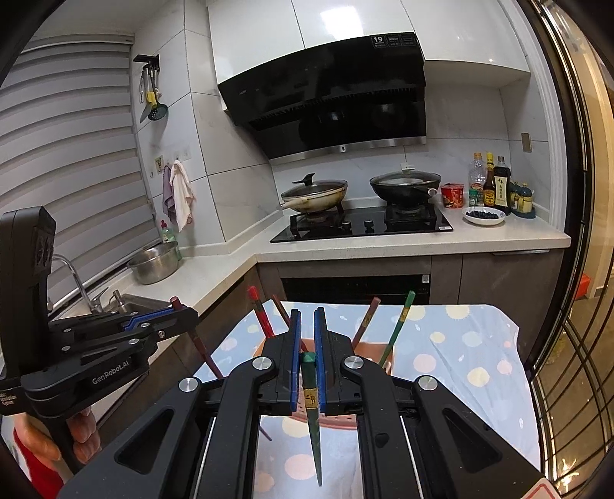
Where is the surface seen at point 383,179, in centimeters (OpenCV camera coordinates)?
(32.9, -34.7, 97.0)

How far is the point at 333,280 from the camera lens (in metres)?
0.916

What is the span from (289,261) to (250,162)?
2.058 feet

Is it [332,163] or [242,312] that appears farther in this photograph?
[332,163]

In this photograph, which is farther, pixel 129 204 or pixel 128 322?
pixel 129 204

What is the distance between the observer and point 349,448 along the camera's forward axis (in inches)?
10.66

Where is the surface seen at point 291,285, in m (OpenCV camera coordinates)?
(-0.073, 0.112, 0.990)

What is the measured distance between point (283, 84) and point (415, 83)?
1.803ft

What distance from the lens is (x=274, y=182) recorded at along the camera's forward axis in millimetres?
1434

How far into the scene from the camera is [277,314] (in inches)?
24.81

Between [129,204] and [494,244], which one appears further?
[129,204]

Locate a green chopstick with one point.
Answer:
[313, 414]

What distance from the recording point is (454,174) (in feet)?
3.511

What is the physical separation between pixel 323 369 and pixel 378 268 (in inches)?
31.08

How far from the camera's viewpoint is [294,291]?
0.999 m

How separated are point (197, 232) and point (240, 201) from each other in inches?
10.16

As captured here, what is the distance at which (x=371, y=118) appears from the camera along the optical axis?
3.255 ft

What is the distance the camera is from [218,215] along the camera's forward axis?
0.964m
